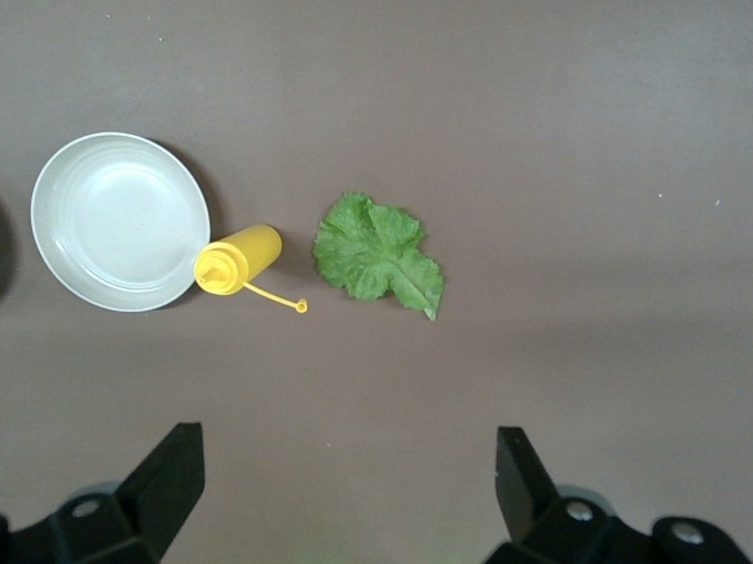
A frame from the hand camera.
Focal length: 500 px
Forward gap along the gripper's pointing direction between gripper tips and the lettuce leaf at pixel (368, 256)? 40.0cm
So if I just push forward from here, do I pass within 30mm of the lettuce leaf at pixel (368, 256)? yes
